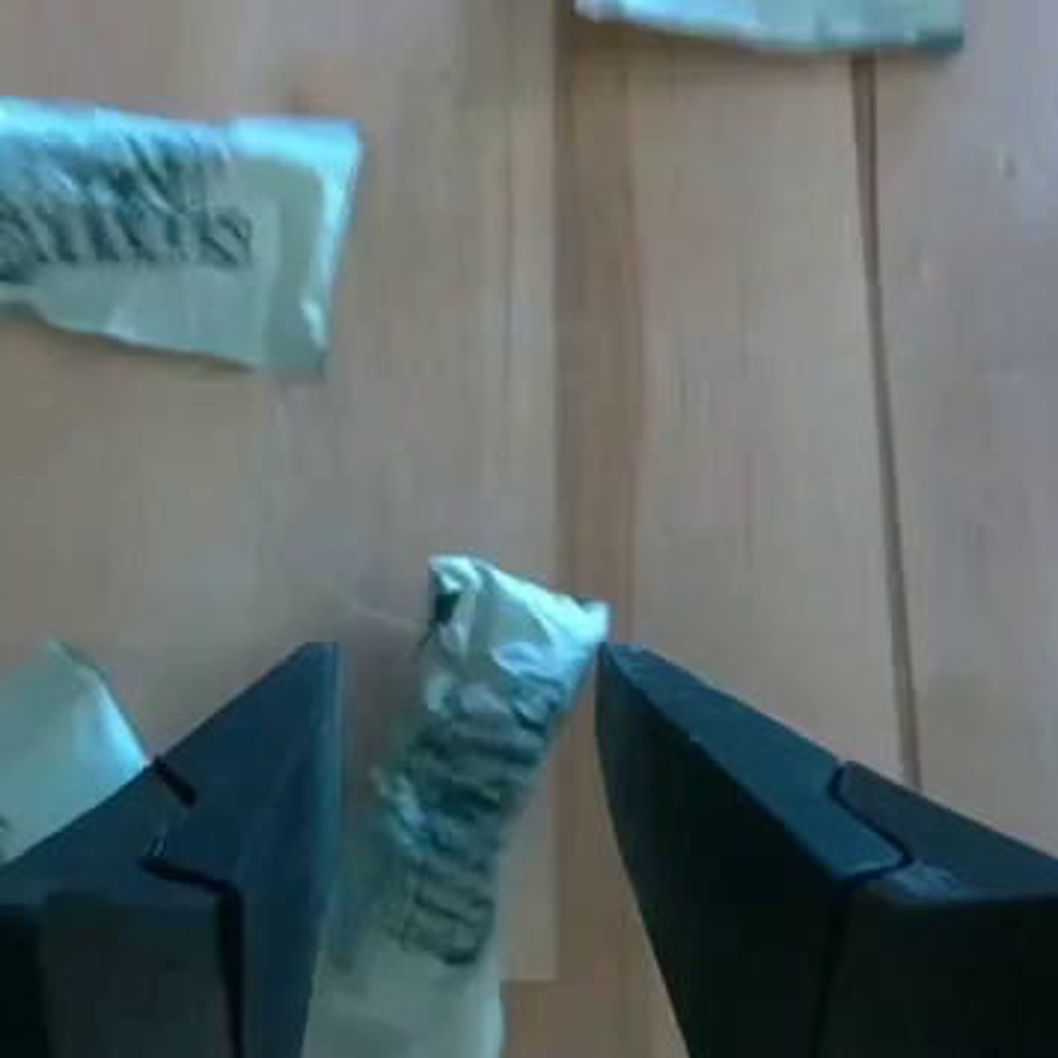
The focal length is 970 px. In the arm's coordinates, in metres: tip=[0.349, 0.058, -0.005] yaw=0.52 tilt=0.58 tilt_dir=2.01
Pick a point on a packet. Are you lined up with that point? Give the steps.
Packet: pixel (465, 756)
Going straight down, the gripper lands at: (490, 695)
Offset right in the picture ≈ -0.004 m
Offset up in the picture ≈ -0.007 m
Picture right, in the arm's axes = (cos(yaw), sin(yaw)) = (cos(0.52), sin(0.52)) = (0.868, 0.497)
Picture up, in the arm's axes = (-sin(yaw), cos(yaw)) = (-0.497, 0.868)
Move = offset right · picture right + offset up · picture up = -0.004 · (0.868, 0.497) + (-0.007) · (-0.497, 0.868) = (0.000, -0.008) m
Target = tip + move = (0.349, 0.058) + (0.000, -0.008) = (0.349, 0.050) m
Distance to move = √(0.000² + (-0.008)²) = 0.008 m
Lined up (within 0.02 m)? 0.008 < 0.02, so yes
